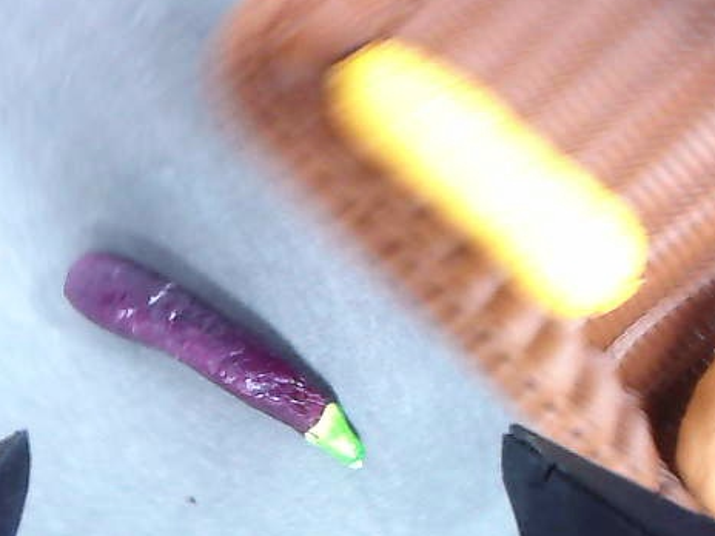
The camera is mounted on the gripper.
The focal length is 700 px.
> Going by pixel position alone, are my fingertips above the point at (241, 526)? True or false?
True.
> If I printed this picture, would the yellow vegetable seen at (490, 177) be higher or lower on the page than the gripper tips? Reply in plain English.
The yellow vegetable seen at (490, 177) is higher in the picture.
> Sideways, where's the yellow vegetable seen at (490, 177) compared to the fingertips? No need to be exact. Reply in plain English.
The sideways correction needed to align the end effector with the yellow vegetable seen at (490, 177) is 0.09 m right.
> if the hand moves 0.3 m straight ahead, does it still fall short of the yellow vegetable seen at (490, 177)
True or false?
False
